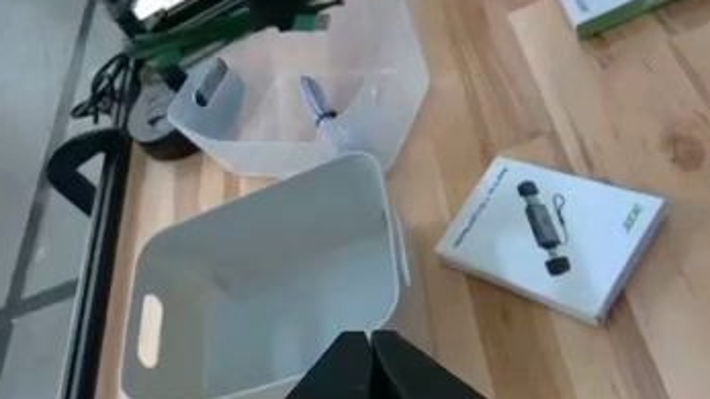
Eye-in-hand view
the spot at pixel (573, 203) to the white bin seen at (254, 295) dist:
24.3 centimeters
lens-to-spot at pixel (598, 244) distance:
39.5 centimeters
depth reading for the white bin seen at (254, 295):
51.0 centimeters
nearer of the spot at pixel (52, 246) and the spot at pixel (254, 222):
The spot at pixel (254, 222)
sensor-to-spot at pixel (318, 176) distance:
44.9 centimeters
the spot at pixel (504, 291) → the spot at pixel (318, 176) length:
14.3 centimeters
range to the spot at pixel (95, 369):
54.2 centimeters
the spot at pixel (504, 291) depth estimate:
42.3 centimeters
